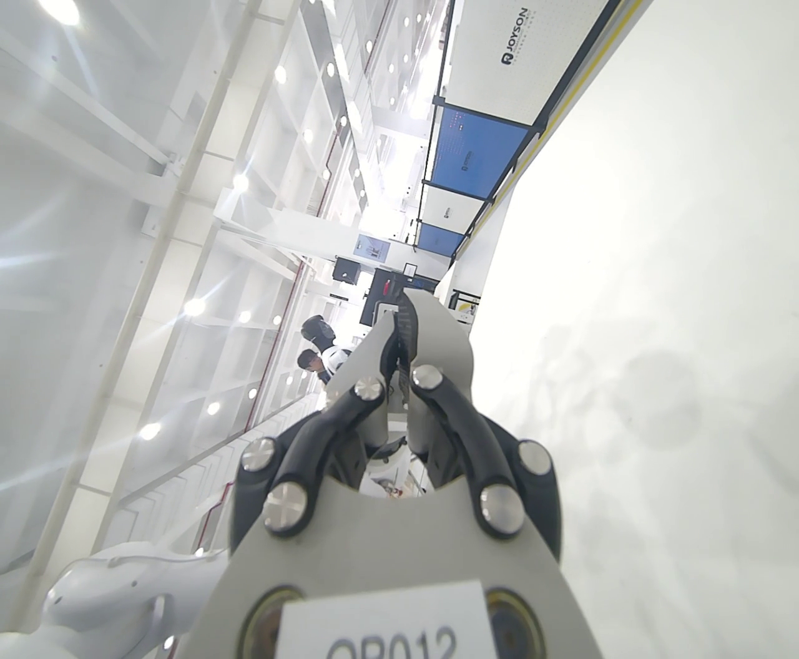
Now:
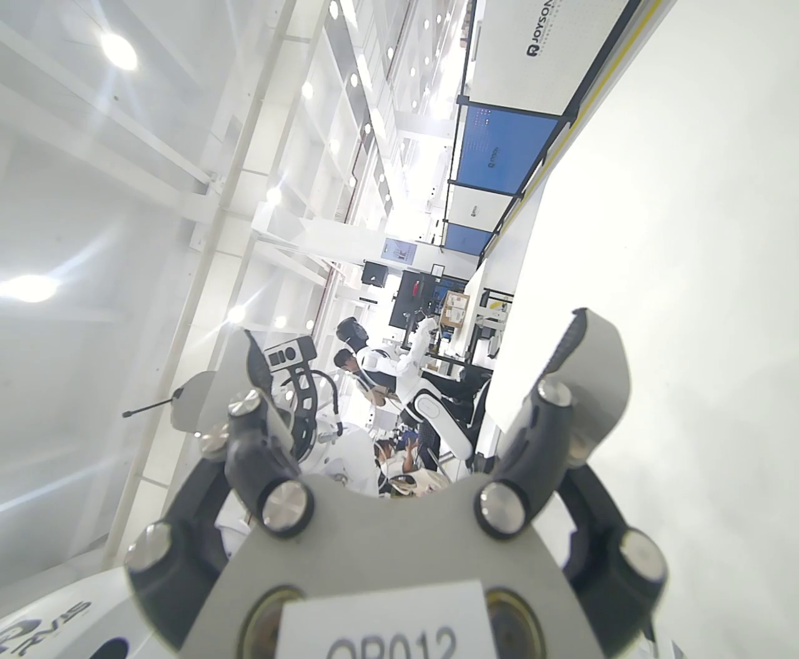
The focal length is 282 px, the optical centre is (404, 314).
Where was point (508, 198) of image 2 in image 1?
[479, 202]
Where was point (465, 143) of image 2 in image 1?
[440, 144]
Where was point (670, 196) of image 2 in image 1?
[636, 207]
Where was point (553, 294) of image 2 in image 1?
[518, 302]
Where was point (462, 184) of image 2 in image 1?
[436, 185]
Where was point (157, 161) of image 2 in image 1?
[105, 134]
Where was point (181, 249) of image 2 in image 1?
[132, 234]
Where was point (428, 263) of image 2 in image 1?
[401, 262]
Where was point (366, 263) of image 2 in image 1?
[337, 259]
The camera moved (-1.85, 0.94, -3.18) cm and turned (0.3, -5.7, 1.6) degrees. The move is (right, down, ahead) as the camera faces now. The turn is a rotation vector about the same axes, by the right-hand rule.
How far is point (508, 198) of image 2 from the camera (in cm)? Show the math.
Same point in image 1: (479, 202)
Lens distortion: small
Without the rotation = (479, 202) rotated by (-0.3, 5.7, -1.6) degrees = (506, 198)
Disparity in x = 506 − 508 = -2 px, too small to triangulate
Estimated depth ≈ 406.5 cm
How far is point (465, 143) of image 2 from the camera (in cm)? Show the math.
Same point in image 1: (440, 144)
Lens distortion: small
Without the rotation = (440, 144) rotated by (-0.3, 5.7, -1.6) degrees = (464, 142)
Disparity in x = 464 − 465 = -1 px, too small to triangulate
Estimated depth ≈ 326.7 cm
